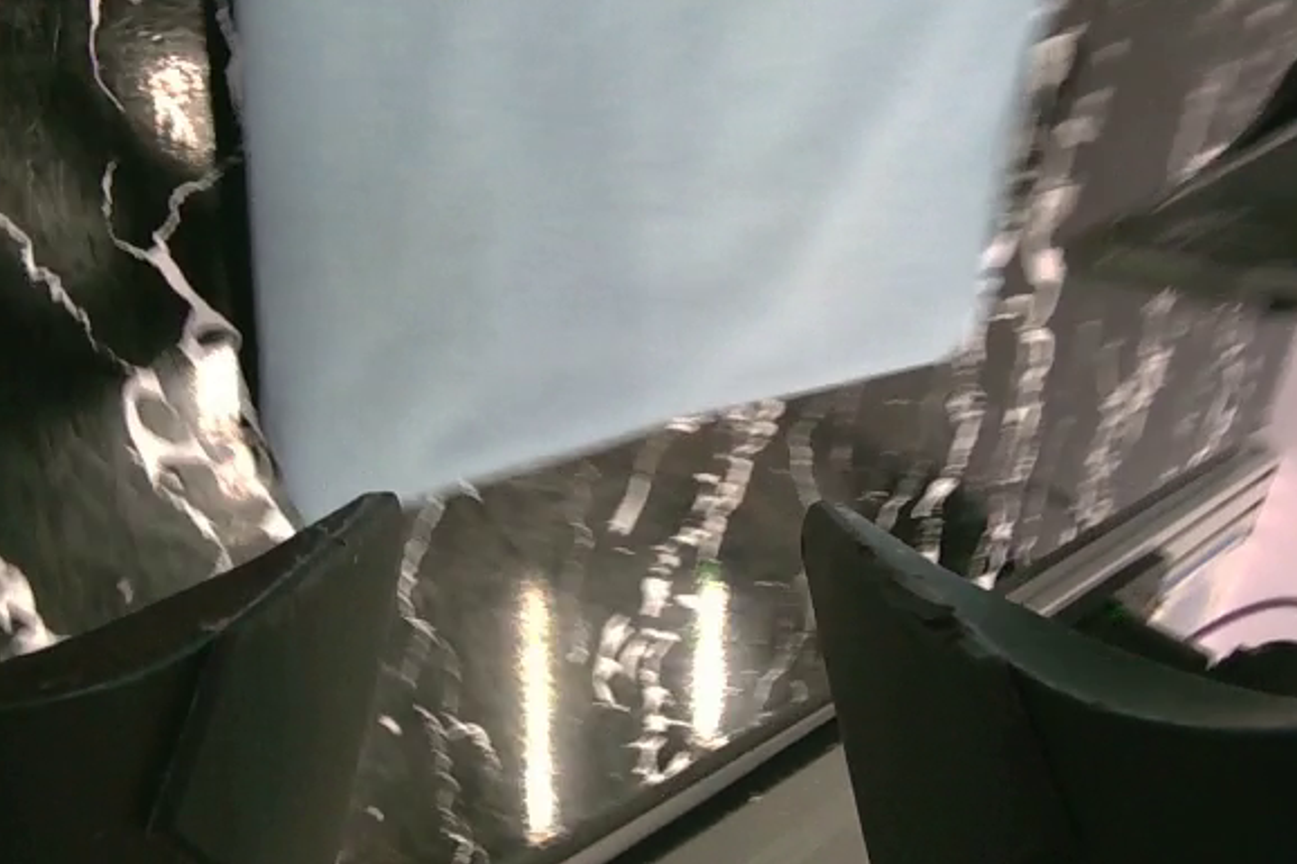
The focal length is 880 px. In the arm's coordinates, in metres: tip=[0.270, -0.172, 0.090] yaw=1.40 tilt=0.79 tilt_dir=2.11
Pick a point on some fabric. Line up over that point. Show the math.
Fabric: at (627, 144)
Where the gripper would land: (402, 389)
Offset right in the image ≈ 0.065 m
Offset up in the image ≈ 0.053 m
Image right, in the arm's axes = (cos(yaw), sin(yaw)) = (cos(1.40), sin(1.40)) = (0.170, 0.985)
Image up, in the arm's axes = (-sin(yaw), cos(yaw)) = (-0.985, 0.170)
Move = offset right × image right + offset up × image up = 0.065 × (0.170, 0.985) + 0.053 × (-0.985, 0.170) = (-0.041, 0.073) m
Goal = tip + move = (0.270, -0.172) + (-0.041, 0.073) = (0.229, -0.099) m
Distance to move = √((-0.041)² + 0.073²) = 0.084 m
Lined up before the move (within 0.02 m)? 0.084 ≥ 0.02, so no
